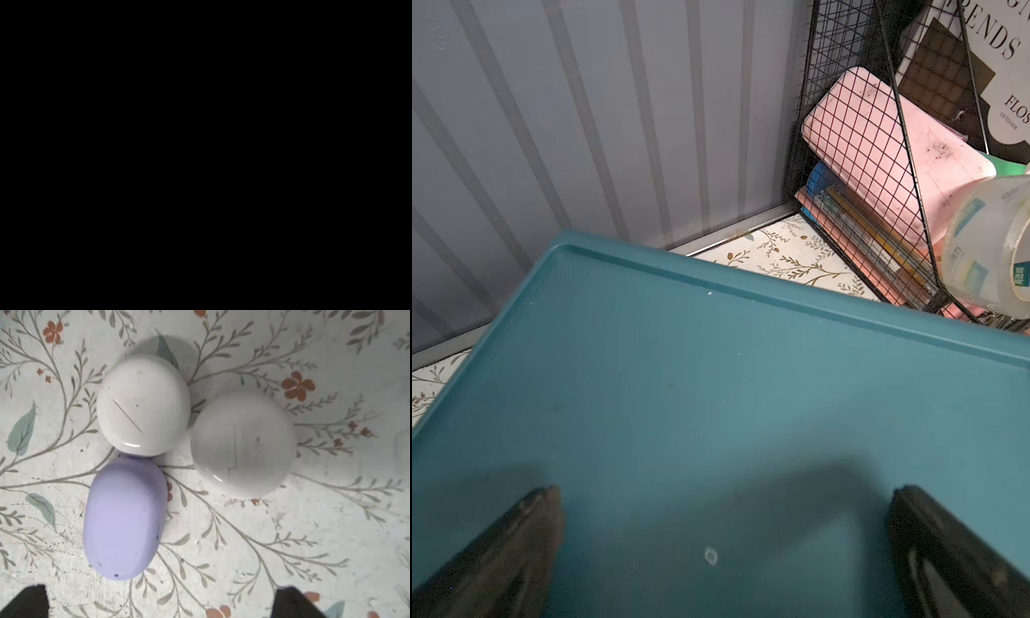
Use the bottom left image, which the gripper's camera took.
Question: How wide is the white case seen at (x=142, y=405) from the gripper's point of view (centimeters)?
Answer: Best guess: 4.8 centimeters.

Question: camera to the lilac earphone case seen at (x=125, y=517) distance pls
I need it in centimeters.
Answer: Roughly 14.4 centimeters.

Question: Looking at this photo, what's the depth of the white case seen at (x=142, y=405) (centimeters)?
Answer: Roughly 14.6 centimeters.

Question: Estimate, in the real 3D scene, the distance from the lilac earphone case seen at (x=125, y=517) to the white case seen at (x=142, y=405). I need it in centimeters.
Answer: Looks like 5.1 centimeters.

